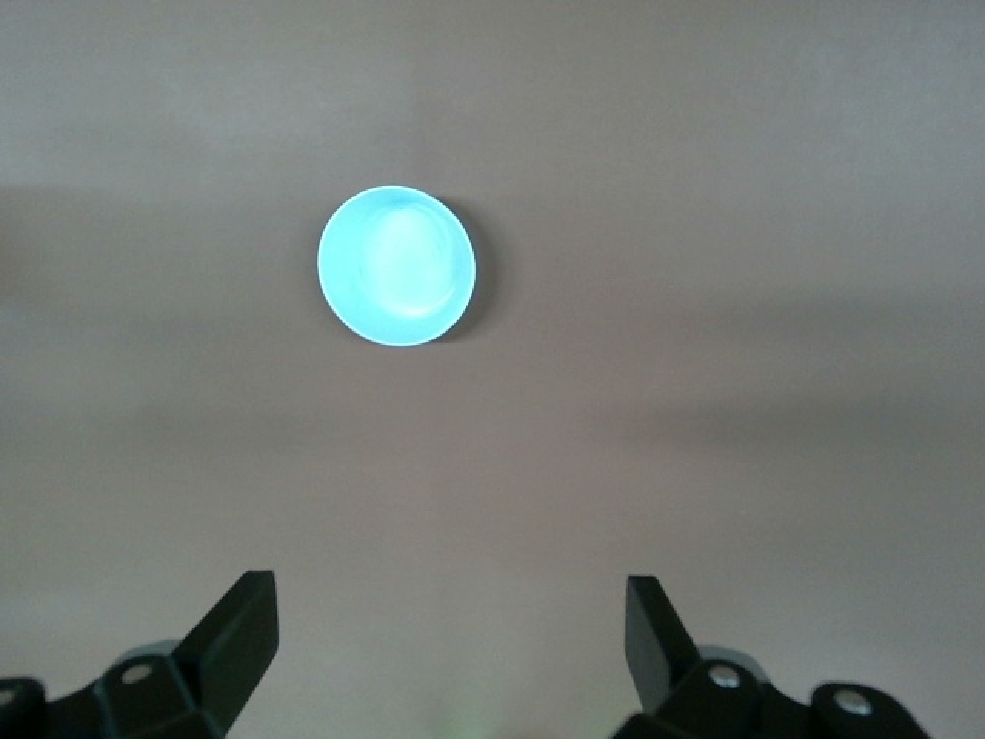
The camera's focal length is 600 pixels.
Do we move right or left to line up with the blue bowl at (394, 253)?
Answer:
left
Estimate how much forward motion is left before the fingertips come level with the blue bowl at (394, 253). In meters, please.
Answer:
0.336
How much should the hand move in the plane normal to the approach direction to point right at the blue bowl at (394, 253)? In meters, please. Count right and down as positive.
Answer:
(-0.068, -0.118)
